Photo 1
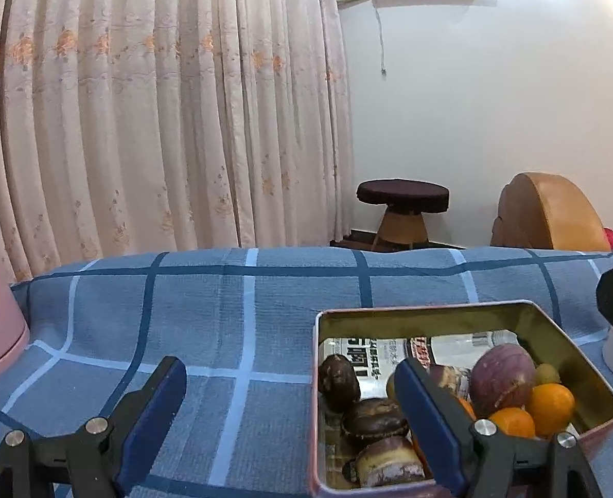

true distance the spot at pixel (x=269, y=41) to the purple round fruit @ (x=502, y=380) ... 1.77 metres
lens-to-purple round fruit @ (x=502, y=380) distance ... 0.15 metres
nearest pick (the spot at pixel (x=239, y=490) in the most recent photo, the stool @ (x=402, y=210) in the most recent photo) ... the spot at pixel (x=239, y=490) in the most recent photo
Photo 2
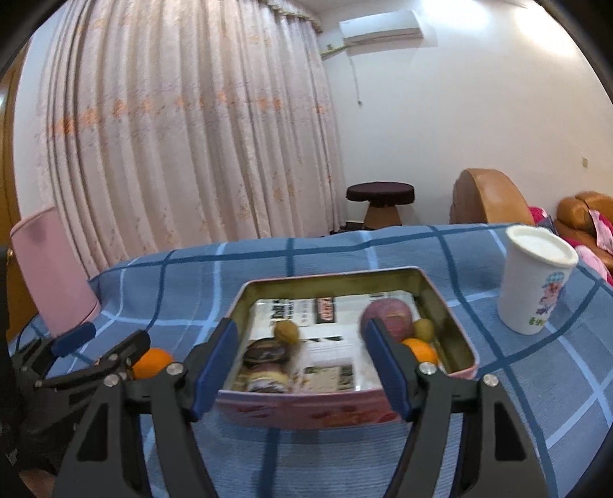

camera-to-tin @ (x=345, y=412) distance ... 0.13 metres
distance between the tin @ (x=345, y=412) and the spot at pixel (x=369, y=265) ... 0.19 metres
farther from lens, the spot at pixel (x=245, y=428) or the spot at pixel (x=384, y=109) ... the spot at pixel (x=384, y=109)
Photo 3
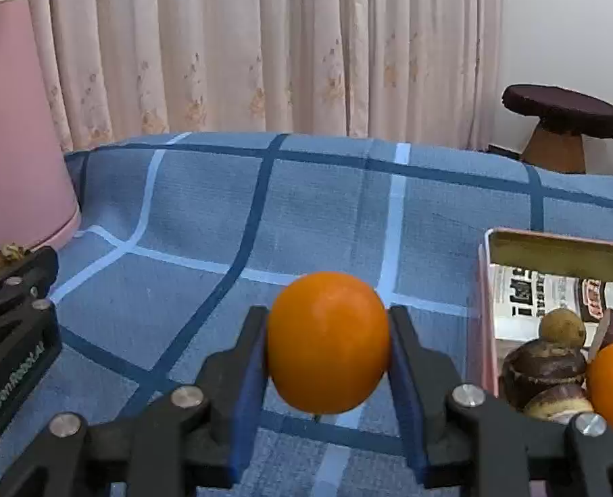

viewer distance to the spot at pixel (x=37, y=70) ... 0.27 metres
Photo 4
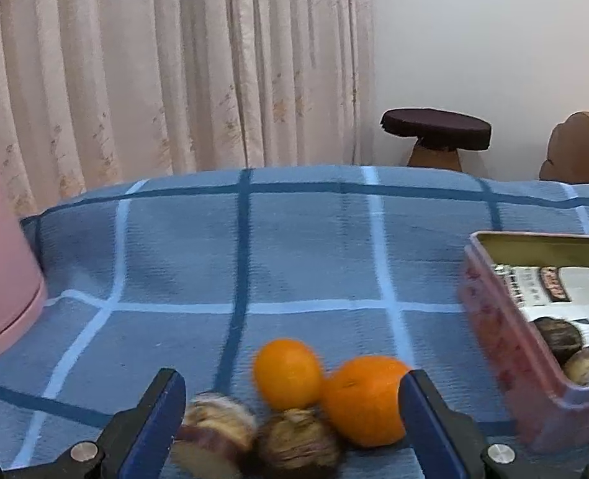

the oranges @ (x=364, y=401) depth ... 0.15 metres
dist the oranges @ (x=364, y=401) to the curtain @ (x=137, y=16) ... 1.15 metres
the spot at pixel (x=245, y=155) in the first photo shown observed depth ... 1.43 metres
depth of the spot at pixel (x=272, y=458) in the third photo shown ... 0.17 metres
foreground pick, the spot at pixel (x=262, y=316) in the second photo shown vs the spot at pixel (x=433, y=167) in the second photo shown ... the spot at pixel (x=262, y=316) in the second photo shown
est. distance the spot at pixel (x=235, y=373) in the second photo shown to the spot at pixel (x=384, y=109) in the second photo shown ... 2.48 metres
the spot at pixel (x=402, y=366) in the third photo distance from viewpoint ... 0.09 metres
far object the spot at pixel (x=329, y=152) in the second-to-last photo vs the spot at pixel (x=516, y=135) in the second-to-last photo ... the spot at pixel (x=516, y=135) in the second-to-last photo
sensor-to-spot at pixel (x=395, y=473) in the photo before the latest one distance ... 0.16 metres
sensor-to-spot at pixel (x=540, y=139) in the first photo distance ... 1.75 metres
